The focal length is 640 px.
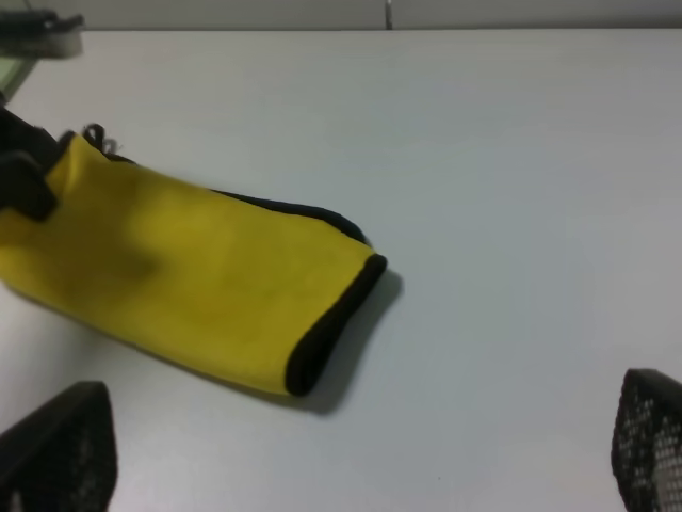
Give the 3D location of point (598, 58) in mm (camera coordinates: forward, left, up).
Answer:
(541, -217, 168)

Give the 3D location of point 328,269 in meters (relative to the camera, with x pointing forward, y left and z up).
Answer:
(0.412, 0.007, -0.006)

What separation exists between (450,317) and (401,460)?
3.74 inches

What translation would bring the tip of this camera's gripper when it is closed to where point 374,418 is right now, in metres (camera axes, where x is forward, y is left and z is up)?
(0.236, -0.015, -0.057)

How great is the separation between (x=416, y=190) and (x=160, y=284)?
0.625ft

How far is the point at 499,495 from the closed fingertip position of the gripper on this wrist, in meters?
0.23

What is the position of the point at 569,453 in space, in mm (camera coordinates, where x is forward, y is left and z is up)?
(332, -118, -99)

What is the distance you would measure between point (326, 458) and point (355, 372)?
53 millimetres

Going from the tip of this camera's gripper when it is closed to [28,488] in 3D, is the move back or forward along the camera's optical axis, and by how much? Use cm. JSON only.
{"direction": "back", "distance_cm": 2.9}

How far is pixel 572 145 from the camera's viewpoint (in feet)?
1.57

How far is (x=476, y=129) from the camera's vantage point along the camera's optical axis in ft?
1.65

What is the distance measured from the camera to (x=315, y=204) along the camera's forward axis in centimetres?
46.8

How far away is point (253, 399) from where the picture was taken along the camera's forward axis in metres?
0.37

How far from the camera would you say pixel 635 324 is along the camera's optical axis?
14.83 inches

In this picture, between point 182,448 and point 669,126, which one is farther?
point 669,126

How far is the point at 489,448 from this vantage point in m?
0.34

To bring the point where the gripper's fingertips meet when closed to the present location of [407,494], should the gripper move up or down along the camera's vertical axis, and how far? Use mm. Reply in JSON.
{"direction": "down", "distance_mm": 88}

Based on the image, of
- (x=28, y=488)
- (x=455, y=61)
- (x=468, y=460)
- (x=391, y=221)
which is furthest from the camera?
(x=455, y=61)

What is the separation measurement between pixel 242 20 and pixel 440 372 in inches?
16.32

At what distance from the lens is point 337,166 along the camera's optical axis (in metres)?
0.49

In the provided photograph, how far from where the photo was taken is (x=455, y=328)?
387 millimetres

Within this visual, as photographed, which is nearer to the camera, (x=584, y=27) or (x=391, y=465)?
(x=391, y=465)

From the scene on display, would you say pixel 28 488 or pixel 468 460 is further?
pixel 468 460

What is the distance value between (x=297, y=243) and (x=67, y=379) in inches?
6.49

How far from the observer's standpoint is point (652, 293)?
0.39 metres

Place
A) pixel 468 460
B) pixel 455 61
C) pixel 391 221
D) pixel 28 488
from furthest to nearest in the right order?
pixel 455 61
pixel 391 221
pixel 468 460
pixel 28 488

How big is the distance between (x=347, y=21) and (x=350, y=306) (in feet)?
1.08
